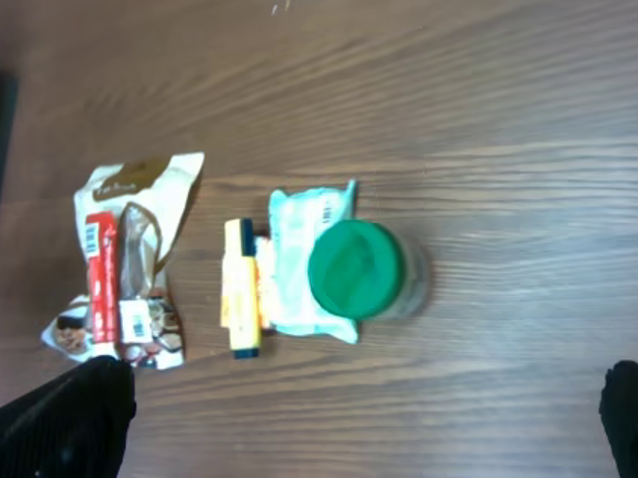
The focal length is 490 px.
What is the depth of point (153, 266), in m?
0.48
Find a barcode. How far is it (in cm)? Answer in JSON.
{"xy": [90, 226], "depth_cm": 47.9}
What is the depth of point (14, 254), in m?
0.59
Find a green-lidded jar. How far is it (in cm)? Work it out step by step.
Pixel: (369, 266)
Opposite edges: (368, 222), (368, 317)
Span in the image = 317 - 222 = 95 px
Actual span ≈ 6.1 cm
Depth = focal length * actual span / span in the image = 490 * 6.1 / 95 = 31.5 cm
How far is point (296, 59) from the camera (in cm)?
48.1
